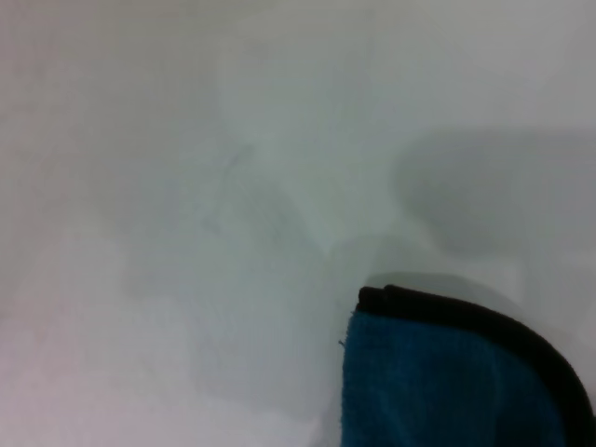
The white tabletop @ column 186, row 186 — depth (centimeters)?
22.4cm.
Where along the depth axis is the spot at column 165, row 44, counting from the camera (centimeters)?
23.2cm.
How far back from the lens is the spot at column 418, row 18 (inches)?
9.7in.
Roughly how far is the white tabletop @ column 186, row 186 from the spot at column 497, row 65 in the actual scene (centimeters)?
14.3cm.
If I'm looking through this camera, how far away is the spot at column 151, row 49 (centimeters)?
23.1cm.
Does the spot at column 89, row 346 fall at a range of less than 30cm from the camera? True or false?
True.
